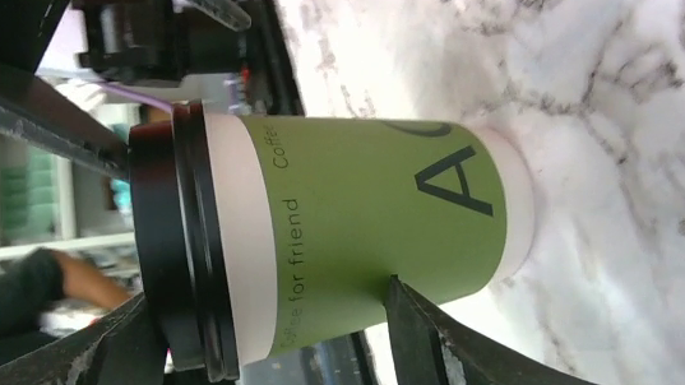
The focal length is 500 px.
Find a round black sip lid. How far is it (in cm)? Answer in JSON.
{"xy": [176, 225], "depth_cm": 12.3}
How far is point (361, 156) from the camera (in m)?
0.146
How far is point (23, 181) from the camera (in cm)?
216.6
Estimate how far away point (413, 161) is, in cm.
15.2
